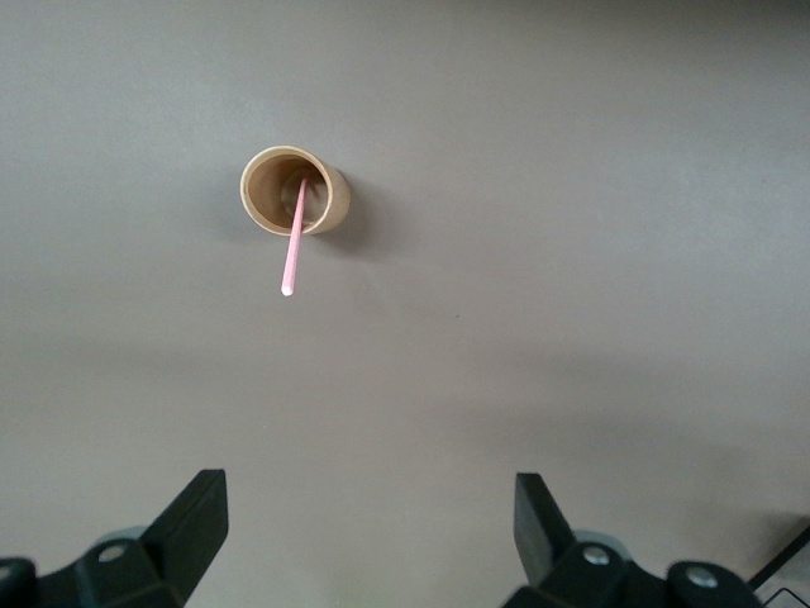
1. Viewing this photo on a small screen that starts at the top and scrolls down, which of the pink chopstick at pixel (x=287, y=284) or the tan cup at pixel (x=274, y=171) comes into view first?
the tan cup
2. If something struck the tan cup at pixel (x=274, y=171) on its left as seen in the photo, would the tan cup at pixel (x=274, y=171) move toward the edge or the middle of the frame?
the middle
